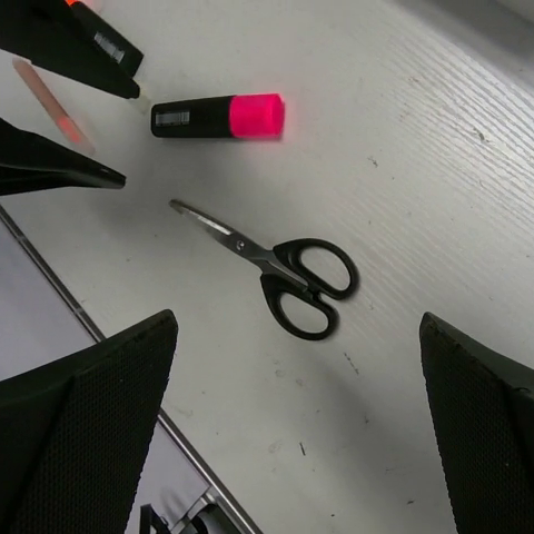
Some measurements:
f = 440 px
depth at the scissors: 28.7 cm
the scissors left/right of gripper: left
